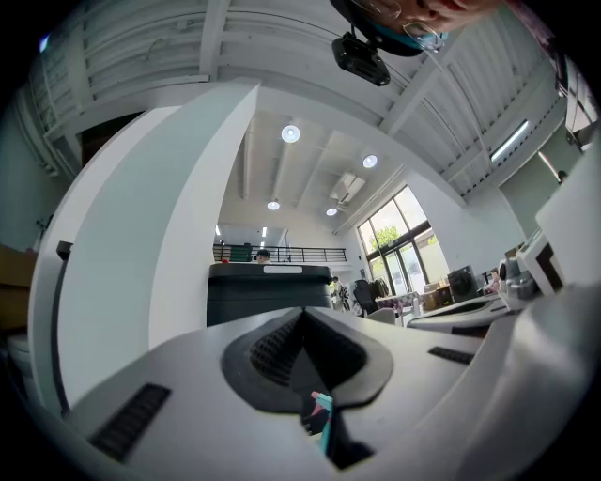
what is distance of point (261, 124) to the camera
349.2cm
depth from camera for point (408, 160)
149.1cm
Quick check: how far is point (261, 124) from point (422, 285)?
729.3cm
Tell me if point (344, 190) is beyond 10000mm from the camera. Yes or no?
No
